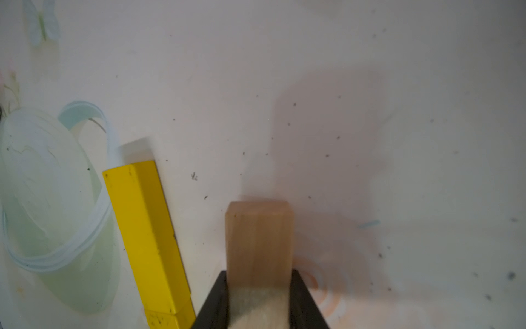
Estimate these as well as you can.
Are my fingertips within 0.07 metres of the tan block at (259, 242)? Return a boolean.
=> True
